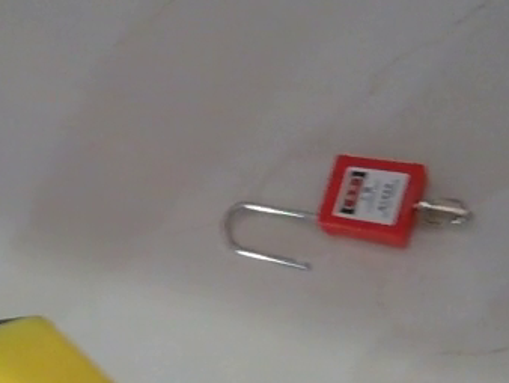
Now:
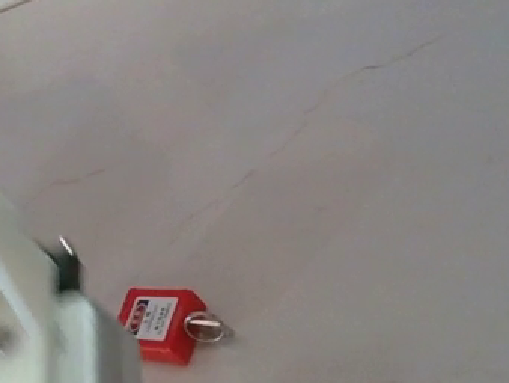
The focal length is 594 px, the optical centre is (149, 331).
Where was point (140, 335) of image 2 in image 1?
[360, 215]
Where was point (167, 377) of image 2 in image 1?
[385, 260]
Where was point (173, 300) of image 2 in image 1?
[403, 177]
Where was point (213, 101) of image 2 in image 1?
out of view
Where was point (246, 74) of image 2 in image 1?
out of view
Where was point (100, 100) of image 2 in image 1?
out of view
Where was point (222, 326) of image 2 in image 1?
[465, 212]
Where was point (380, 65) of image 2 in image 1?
out of view
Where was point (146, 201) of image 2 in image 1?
[332, 28]
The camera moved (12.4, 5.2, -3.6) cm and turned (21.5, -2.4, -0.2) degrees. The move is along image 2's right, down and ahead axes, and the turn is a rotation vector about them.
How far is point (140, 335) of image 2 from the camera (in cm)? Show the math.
Match in image 1: (360, 215)
Lens distortion: small
With the camera's turn undone = (360, 215) rotated by (-21.5, 2.4, 0.2) degrees = (388, 441)
Parallax in x = 388 - 140 = 248 px
Pixels from centre = 388 - 149 = 239 px
Depth = (focal length * move right - pixels from centre * move ahead) / parallax = (594 * 12.4 - 239 * (-3.6)) / 248 = (7365.6 - (-860.4)) / 248 = 8226 / 248 = 33.2 cm
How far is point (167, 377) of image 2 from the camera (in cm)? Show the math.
Match in image 1: (385, 260)
Lens distortion: small
With the camera's turn undone = (385, 260) rotated by (-21.5, 2.4, 0.2) degrees = (421, 488)
Parallax in x = 421 - 167 = 254 px
Pixels from centre = 421 - 149 = 272 px
Depth = (focal length * move right - pixels from centre * move ahead) / parallax = (594 * 12.4 - 272 * (-3.6)) / 254 = (7365.6 - (-979.2)) / 254 = 8344.8 / 254 = 32.9 cm
